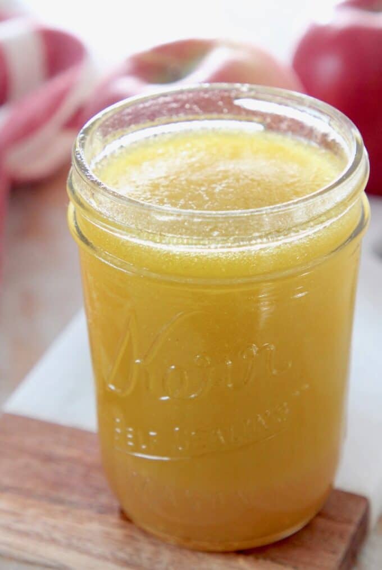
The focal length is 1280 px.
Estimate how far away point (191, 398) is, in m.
0.324
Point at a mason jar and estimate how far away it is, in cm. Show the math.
Position in the image: (221, 324)
Endpoints: (218, 84), (221, 550)
Apparent span = √((221 - 218)² + (550 - 84)²) = 466 px
True span ≈ 11.8 cm
Depth = focal length · true span / apparent span = 1280 · 11.8 / 466 = 32.4 cm
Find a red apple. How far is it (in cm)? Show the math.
Position in the image: (192, 69)
Endpoints: (96, 90), (287, 66)
Apparent span = √((287 - 96)² + (90 - 66)²) = 193 px
True span ≈ 7.9 cm
Depth = focal length · true span / apparent span = 1280 · 7.9 / 193 = 52.4 cm
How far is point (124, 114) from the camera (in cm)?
35.3
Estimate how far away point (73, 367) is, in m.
0.423
